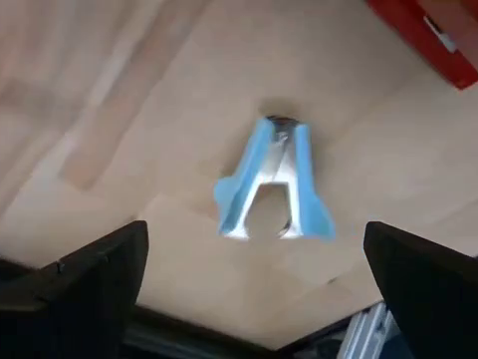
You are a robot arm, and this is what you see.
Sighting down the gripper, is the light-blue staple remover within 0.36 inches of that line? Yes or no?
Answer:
no
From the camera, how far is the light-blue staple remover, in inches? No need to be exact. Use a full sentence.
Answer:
The depth at the light-blue staple remover is 5 inches.
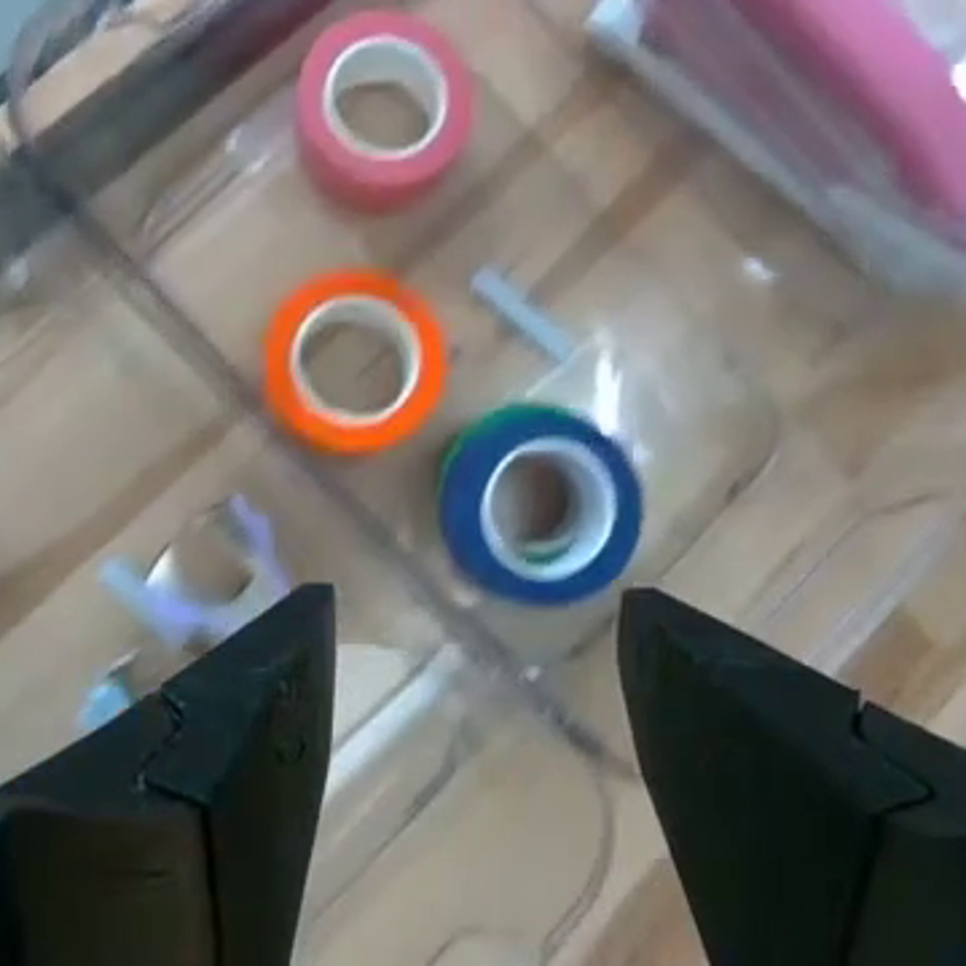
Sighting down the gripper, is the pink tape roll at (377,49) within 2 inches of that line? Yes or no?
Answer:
no
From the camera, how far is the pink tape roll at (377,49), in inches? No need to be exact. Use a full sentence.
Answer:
The depth at the pink tape roll at (377,49) is 12 inches.
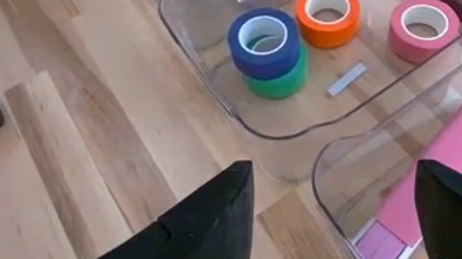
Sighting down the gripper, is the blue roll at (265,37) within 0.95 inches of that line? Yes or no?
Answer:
no
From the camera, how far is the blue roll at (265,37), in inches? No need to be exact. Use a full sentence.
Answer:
The depth at the blue roll at (265,37) is 16 inches.
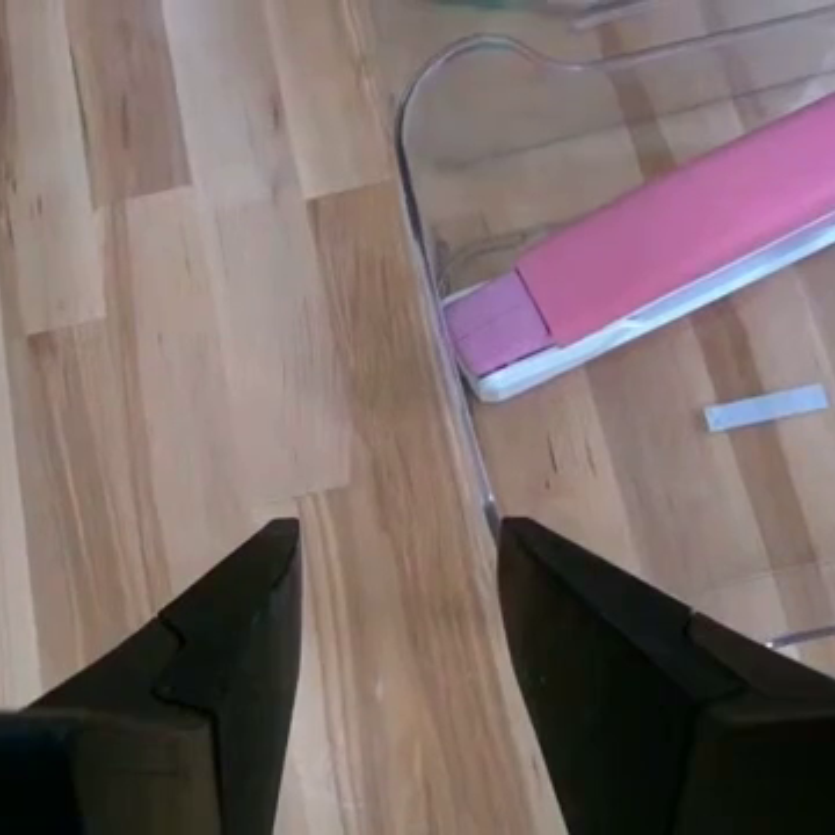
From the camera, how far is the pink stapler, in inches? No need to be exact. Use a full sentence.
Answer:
The depth at the pink stapler is 9 inches.
